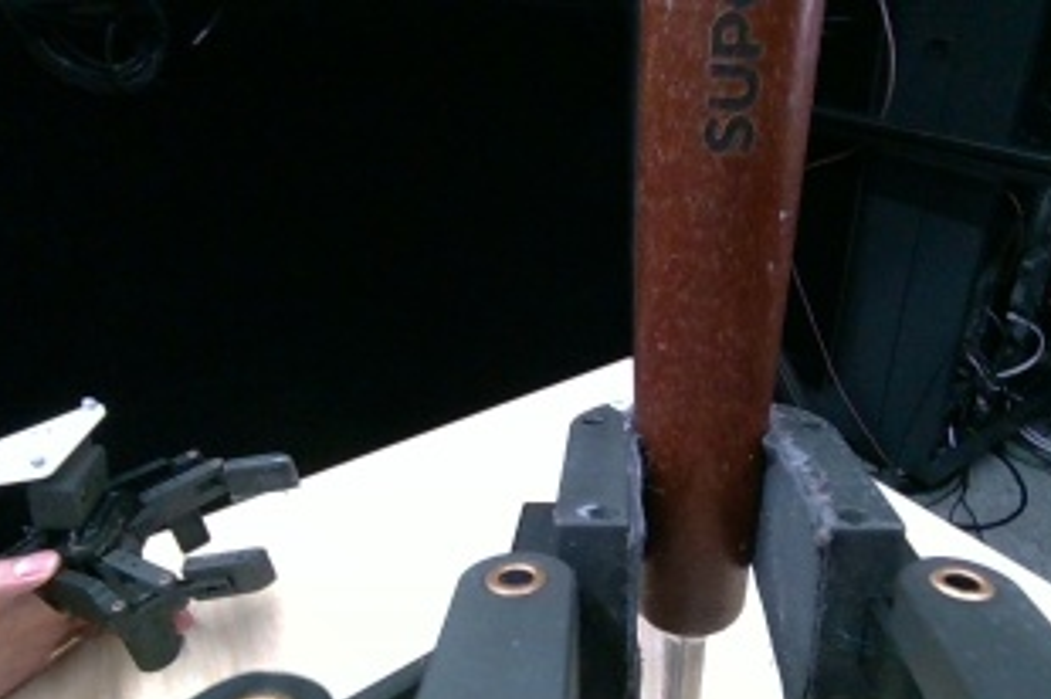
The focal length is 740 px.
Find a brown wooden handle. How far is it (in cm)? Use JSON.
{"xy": [730, 52], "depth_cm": 7.1}
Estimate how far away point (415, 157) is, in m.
1.104
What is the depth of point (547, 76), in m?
1.180
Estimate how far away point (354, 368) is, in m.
1.169
